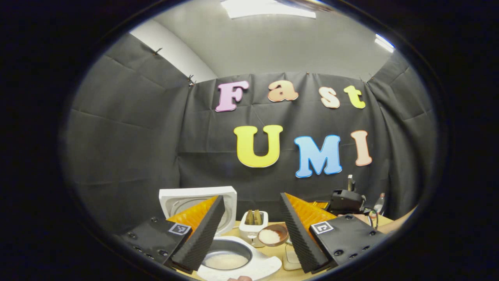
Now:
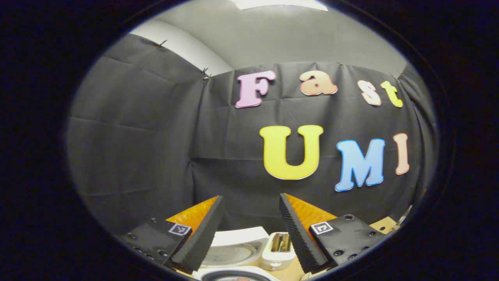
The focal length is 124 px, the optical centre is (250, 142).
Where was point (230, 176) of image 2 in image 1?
[210, 166]
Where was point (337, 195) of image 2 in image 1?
[299, 181]
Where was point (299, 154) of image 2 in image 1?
[264, 147]
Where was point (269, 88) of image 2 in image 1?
[243, 96]
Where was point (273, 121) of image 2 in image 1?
[244, 122]
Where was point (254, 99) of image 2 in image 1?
[230, 105]
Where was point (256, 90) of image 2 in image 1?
[232, 97]
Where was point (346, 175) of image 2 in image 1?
[304, 164]
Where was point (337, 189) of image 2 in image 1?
[297, 175]
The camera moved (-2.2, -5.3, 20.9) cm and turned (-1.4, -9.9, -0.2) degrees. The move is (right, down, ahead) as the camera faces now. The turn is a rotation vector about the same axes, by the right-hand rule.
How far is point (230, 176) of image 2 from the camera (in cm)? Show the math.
In image 1: (210, 166)
Lens distortion: too large to triangulate
Depth by eye ≈ 74.4 cm
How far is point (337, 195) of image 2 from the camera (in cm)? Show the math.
In image 1: (299, 181)
Lens distortion: too large to triangulate
Depth by eye ≈ 53.8 cm
